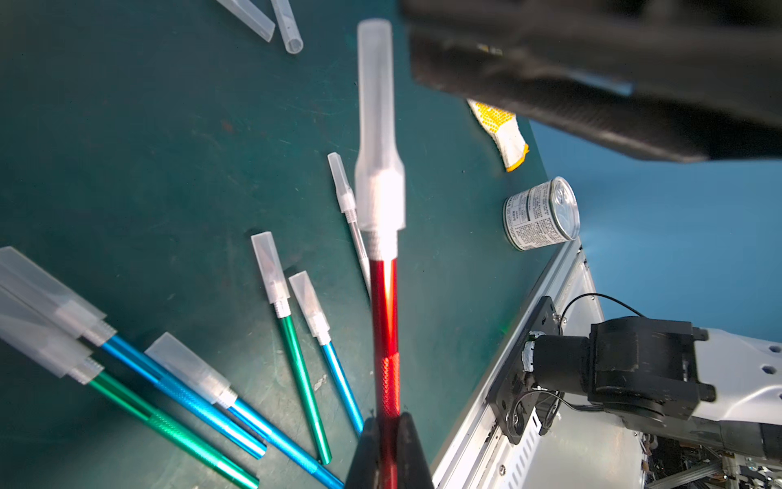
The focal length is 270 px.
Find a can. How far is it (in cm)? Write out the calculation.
Location: (541, 214)
Endpoints: (503, 221), (577, 206)
Apparent size = √((577 − 503)² + (221 − 206)²) = 76 px
Actual size ≈ 9.3 cm
Distance = focal length × actual size / apparent size = 270 × 9.3 / 76 = 33.0 cm
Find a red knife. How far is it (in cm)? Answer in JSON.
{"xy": [385, 330], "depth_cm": 7.6}
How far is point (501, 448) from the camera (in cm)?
29.2
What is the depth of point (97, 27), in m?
0.132
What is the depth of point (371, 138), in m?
0.068
